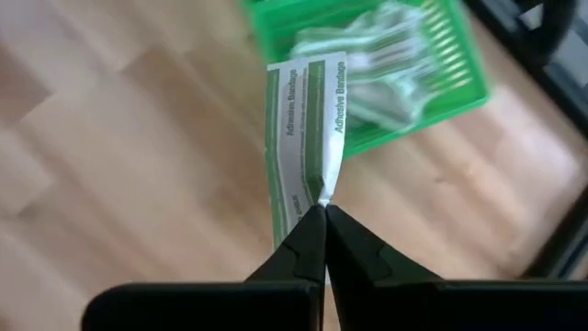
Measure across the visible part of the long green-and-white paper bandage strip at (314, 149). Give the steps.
Actual span ≈ 3.1 cm
Opposite edges: (265, 149), (343, 149)
Span in pixels = 343 - 265 = 78 px
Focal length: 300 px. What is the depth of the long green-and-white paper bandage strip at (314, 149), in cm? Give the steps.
Distance from the camera = focal length × actual span / span in pixels = 300 × 3.1 / 78 = 11.9 cm
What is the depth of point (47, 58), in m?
0.215
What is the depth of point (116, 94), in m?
0.222
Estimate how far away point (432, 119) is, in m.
0.212
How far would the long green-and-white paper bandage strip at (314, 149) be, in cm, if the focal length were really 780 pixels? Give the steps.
Distance from the camera = focal length × actual span / span in pixels = 780 × 3.1 / 78 = 31.0 cm
